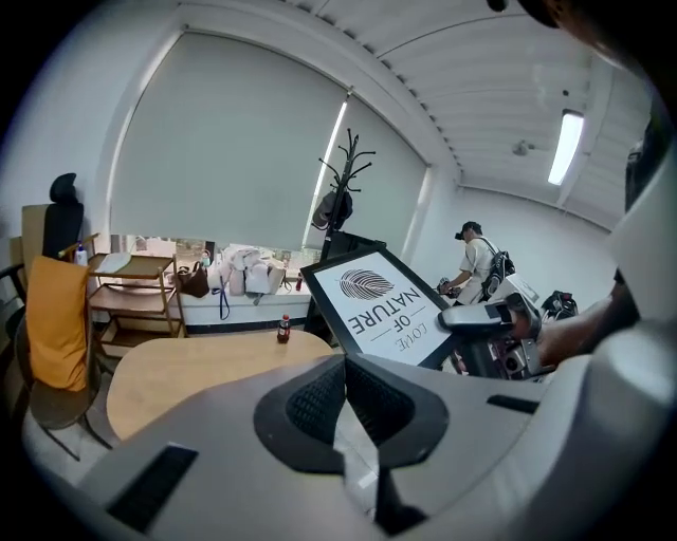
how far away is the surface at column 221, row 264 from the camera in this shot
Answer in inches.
~44.1 in
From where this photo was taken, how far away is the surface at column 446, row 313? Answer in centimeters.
~17.0 cm
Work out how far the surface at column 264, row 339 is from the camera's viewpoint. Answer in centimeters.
~73.8 cm
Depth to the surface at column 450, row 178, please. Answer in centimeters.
~238.3 cm
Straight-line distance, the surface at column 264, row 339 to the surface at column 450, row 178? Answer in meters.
~3.587 m
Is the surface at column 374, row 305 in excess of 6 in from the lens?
yes
